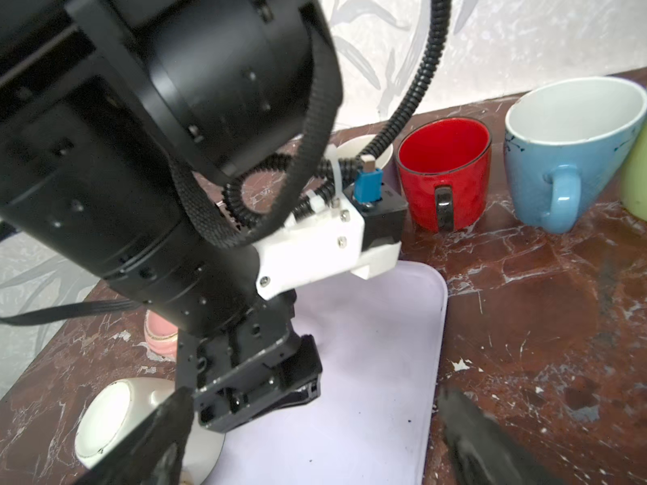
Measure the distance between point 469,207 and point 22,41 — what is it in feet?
1.041

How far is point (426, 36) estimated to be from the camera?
0.438 metres

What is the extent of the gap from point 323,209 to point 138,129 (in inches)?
3.41

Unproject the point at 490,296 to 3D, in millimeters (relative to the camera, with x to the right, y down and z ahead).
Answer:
(154, 47, 260)

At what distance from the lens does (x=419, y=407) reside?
0.224 metres

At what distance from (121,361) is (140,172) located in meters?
0.427

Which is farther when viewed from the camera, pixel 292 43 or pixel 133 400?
pixel 133 400

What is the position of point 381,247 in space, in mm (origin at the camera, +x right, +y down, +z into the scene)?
(34, 3, 165)

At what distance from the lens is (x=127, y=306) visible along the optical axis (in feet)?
0.466

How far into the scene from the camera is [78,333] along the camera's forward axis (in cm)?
48.9

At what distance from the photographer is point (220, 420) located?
0.133m

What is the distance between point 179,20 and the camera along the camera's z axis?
78 millimetres

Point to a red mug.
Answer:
[444, 168]

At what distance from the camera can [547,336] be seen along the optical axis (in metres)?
0.225

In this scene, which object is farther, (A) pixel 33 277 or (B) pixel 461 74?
(A) pixel 33 277

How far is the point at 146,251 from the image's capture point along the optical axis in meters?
0.104

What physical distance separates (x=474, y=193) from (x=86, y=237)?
30.2 cm

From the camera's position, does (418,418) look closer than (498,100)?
Yes
